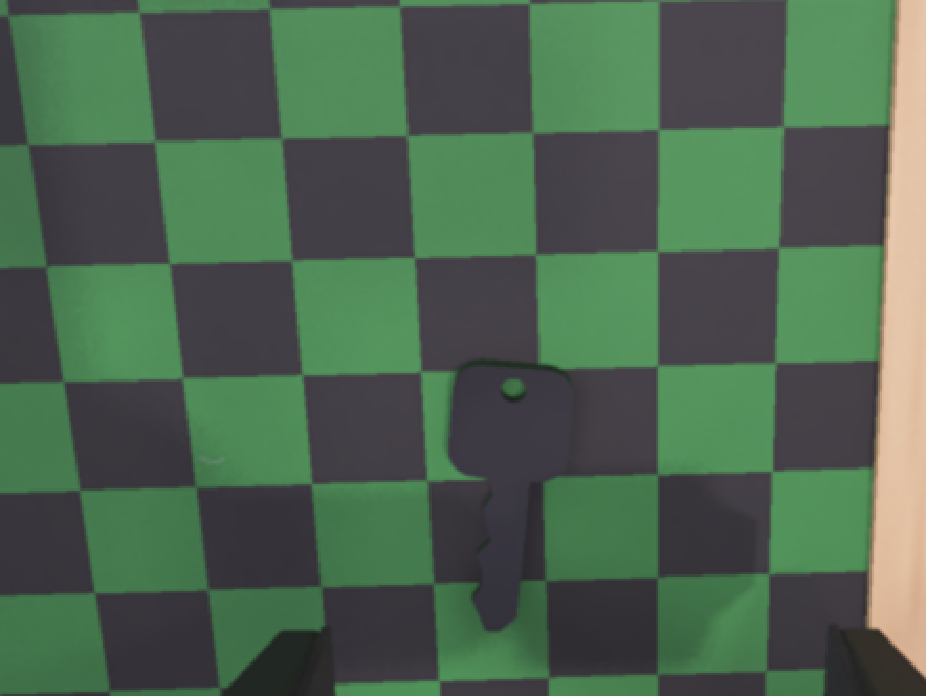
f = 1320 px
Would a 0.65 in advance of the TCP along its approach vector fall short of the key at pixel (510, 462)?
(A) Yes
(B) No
A
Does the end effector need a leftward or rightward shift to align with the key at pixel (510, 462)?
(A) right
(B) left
B
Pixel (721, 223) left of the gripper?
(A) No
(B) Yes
A
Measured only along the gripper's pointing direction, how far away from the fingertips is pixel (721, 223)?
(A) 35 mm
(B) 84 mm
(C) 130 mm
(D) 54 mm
A
